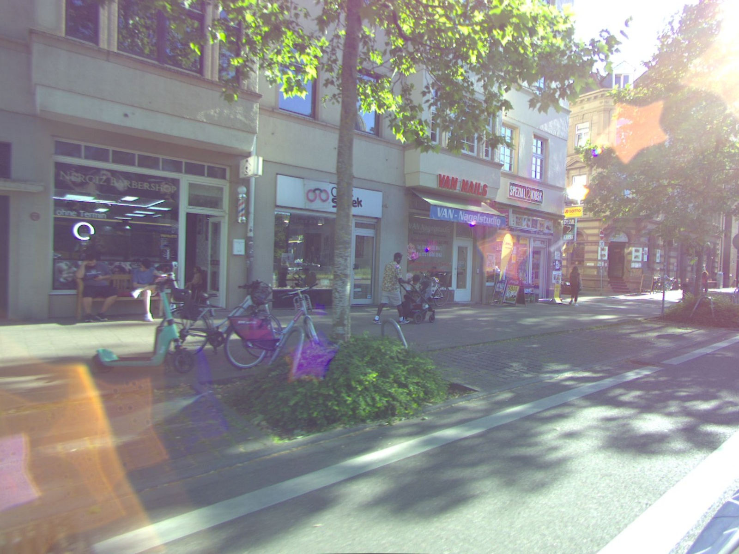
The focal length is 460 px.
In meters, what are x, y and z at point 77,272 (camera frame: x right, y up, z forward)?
(-5.57, 0.09, 8.83)

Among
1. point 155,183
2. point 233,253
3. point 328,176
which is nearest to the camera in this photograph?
point 155,183

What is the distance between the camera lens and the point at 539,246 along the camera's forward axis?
20443mm

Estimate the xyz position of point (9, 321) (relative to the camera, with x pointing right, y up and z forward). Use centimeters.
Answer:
(-641, -76, 825)

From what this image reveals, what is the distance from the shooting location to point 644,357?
8.52 m

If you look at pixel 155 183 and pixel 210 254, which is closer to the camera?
pixel 155 183

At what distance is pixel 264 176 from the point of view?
449 inches

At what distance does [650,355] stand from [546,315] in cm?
537

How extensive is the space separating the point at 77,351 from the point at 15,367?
97 centimetres

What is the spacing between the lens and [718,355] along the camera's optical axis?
8.63 metres

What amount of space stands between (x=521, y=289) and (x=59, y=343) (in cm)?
1427

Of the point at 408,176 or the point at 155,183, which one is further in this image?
the point at 408,176

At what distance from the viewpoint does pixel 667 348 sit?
955cm

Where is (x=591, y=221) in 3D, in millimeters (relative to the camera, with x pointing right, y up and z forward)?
(15581, 3716, 31815)

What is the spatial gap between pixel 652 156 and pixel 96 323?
17745mm

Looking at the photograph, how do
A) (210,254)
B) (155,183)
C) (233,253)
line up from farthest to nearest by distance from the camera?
(210,254) > (233,253) > (155,183)

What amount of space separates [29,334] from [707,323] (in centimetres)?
1645

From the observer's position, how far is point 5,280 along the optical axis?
8609mm

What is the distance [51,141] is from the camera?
8.85 meters

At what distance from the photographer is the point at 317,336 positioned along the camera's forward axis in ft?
22.8

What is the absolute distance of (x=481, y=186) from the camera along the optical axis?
51.3 feet

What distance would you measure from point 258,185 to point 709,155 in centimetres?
1313

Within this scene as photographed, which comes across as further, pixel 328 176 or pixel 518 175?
pixel 518 175
